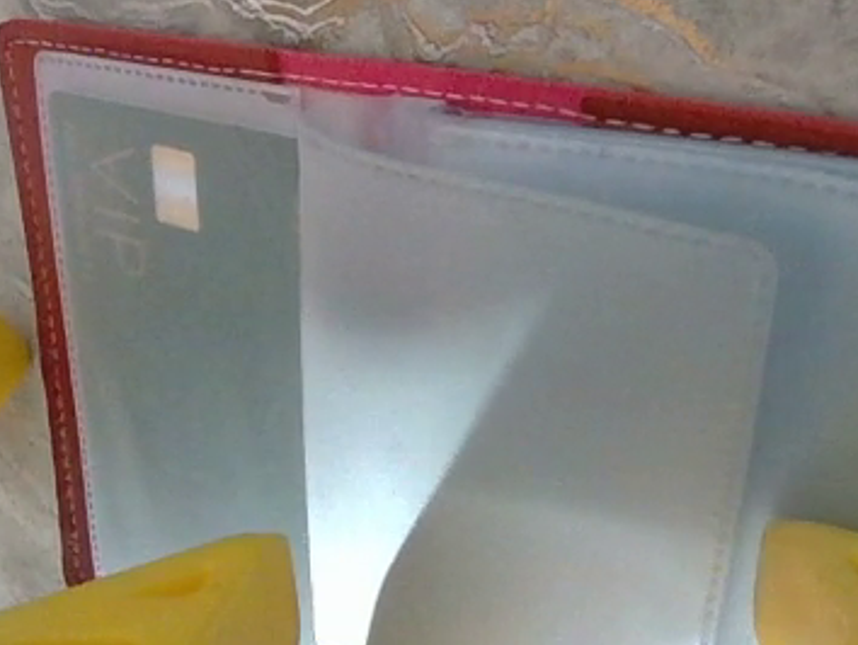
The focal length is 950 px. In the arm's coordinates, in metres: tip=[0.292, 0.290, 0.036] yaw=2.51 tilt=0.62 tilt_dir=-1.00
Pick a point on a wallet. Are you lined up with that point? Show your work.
Wallet: at (505, 340)
Going straight down, the gripper lands at: (595, 511)
Offset right in the picture ≈ -0.011 m
Offset up in the picture ≈ 0.018 m
Picture right, in the arm's axes = (cos(yaw), sin(yaw)) = (cos(2.51), sin(2.51)) = (-0.807, 0.590)
Picture up, in the arm's axes = (-sin(yaw), cos(yaw)) = (-0.590, -0.807)
Move = offset right × picture right + offset up × picture up = -0.011 × (-0.807, 0.590) + 0.018 × (-0.590, -0.807) = (-0.002, -0.021) m
New position = tip + move = (0.292, 0.290) + (-0.002, -0.021) = (0.290, 0.269) m
Distance to move = √((-0.002)² + (-0.021)²) = 0.021 m
Lined up (within 0.02 m)? 0.021 ≥ 0.02, so no
